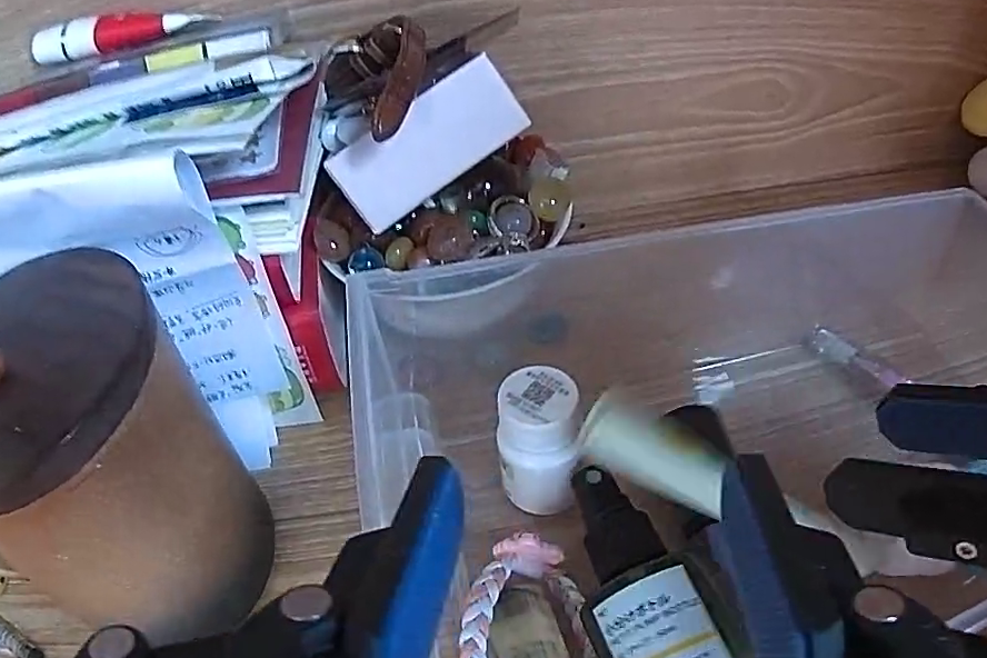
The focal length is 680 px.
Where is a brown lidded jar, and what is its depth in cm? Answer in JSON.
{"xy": [62, 440], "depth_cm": 11.5}
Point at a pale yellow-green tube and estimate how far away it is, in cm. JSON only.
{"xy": [651, 457], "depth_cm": 20.1}
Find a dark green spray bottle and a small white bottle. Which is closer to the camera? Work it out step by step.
Dark green spray bottle: pixel (668, 629), depth ≈ 16.0 cm
Small white bottle: pixel (537, 435), depth ≈ 19.9 cm
Depths: 16.0 < 19.9
Closer: dark green spray bottle
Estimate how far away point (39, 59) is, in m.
0.207
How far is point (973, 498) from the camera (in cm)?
11.8
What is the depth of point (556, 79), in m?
0.313
